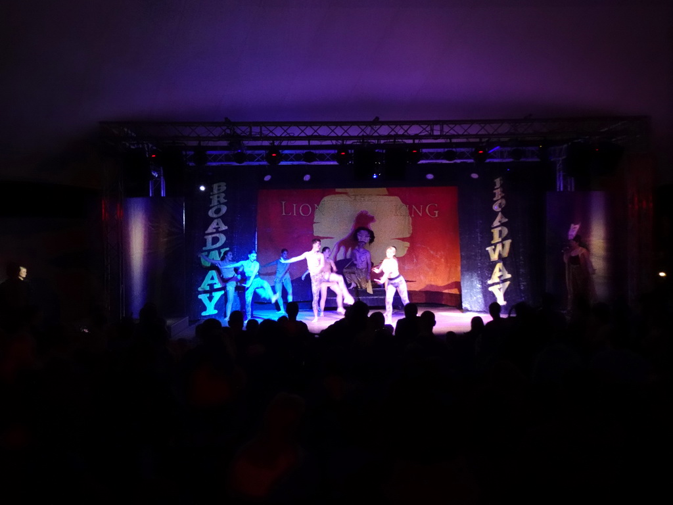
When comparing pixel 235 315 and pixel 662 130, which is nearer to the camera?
pixel 235 315

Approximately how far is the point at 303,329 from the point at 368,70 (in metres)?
4.78

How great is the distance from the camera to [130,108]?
8375 millimetres

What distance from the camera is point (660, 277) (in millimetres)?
9875

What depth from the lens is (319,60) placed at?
25.1ft

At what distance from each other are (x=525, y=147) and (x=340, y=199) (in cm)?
386

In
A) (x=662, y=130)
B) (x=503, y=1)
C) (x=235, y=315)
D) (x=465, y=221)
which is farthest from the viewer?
(x=465, y=221)

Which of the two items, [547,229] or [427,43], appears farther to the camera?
[547,229]

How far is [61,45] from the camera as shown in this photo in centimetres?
711

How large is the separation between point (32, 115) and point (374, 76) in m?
5.09

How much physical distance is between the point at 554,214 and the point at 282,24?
19.3 feet

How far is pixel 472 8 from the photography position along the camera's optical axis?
6.88 m

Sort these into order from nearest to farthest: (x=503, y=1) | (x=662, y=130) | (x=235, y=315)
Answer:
(x=235, y=315) → (x=503, y=1) → (x=662, y=130)

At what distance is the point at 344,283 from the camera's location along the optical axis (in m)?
11.4

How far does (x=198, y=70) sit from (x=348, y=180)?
4440 mm

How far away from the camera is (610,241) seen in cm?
958

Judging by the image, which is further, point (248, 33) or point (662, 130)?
point (662, 130)

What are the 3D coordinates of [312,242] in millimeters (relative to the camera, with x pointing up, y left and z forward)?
(204, 513, 11484)

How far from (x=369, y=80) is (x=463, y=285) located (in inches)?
202

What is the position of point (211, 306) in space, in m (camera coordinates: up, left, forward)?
(-1.10, 2.55, 10.93)

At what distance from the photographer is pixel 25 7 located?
6.54 m

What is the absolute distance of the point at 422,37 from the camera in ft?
24.1

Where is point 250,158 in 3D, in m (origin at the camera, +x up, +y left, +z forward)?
(1.93, 1.77, 11.08)
